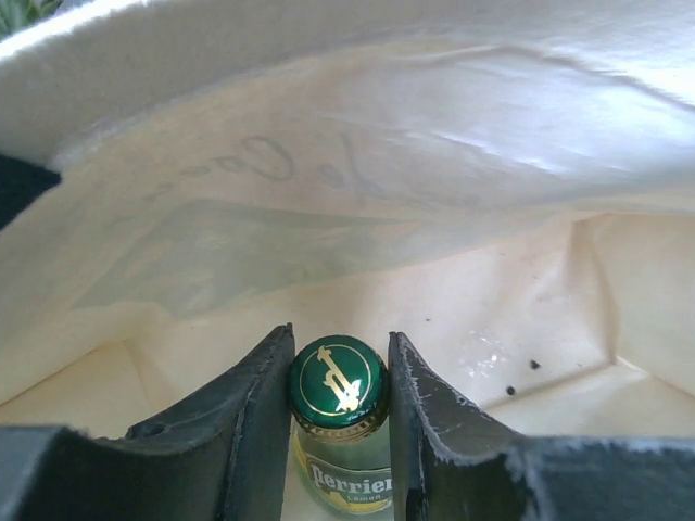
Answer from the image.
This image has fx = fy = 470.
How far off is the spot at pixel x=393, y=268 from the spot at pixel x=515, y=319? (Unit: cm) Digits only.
9.9
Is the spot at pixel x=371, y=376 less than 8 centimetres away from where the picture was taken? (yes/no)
no
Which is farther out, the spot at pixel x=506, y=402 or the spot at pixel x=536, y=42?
spot at pixel x=506, y=402
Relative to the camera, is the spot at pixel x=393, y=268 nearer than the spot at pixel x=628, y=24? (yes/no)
no
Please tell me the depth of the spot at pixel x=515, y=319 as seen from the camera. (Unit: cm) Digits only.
33.9
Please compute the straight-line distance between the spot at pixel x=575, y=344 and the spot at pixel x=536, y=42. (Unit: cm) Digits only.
30.0
